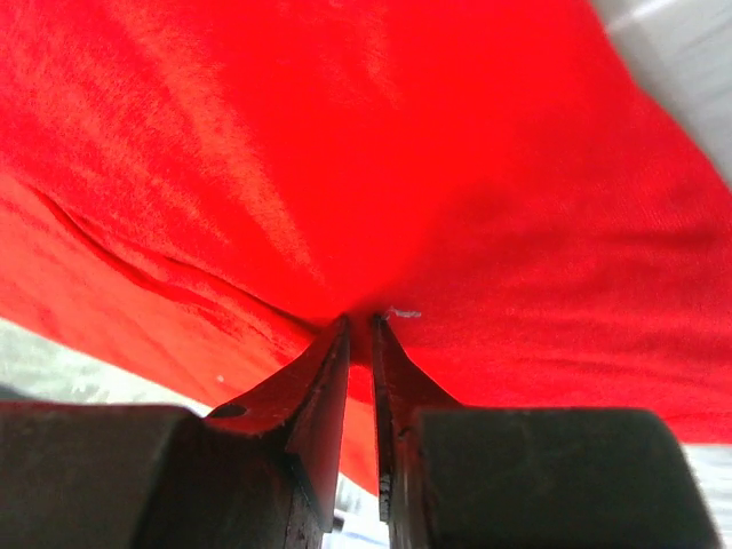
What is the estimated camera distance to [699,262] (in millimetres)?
103

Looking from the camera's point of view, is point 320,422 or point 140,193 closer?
point 320,422

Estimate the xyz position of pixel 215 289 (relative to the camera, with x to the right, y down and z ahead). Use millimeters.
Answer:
(-53, 6, 149)

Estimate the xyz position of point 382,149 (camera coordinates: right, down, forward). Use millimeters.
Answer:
(2, -28, 101)

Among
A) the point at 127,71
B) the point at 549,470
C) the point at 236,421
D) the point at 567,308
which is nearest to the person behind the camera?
the point at 549,470

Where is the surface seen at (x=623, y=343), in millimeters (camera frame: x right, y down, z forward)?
(71, 20, 127)

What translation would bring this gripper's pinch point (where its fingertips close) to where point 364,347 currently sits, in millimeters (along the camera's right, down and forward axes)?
(2, 8, 8)

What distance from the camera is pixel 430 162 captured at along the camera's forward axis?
3.99 inches

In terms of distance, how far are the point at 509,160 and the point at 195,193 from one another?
0.270 feet

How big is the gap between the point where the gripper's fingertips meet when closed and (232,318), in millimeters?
47

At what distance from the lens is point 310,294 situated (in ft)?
0.469

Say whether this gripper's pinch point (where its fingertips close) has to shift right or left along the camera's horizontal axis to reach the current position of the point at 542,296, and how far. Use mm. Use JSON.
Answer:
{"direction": "right", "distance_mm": 51}

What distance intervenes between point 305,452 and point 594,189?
79 millimetres

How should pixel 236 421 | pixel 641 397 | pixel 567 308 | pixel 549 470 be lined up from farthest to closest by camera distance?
pixel 641 397 > pixel 567 308 > pixel 236 421 > pixel 549 470

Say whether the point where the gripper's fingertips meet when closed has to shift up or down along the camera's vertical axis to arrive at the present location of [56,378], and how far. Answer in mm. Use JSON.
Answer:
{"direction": "down", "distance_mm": 47}

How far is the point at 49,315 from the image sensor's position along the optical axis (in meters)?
0.193

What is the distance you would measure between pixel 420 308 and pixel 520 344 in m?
0.032

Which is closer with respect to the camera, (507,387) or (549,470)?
(549,470)

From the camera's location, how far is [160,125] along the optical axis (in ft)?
0.356

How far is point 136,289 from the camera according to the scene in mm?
163

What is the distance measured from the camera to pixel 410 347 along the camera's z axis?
14.7cm

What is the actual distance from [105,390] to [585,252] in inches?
11.00

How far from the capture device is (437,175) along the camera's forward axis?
103 millimetres

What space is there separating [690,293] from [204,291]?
141 millimetres

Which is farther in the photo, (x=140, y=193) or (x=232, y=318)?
(x=232, y=318)

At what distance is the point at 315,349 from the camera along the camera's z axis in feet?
0.371

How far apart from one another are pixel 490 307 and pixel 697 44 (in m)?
0.077
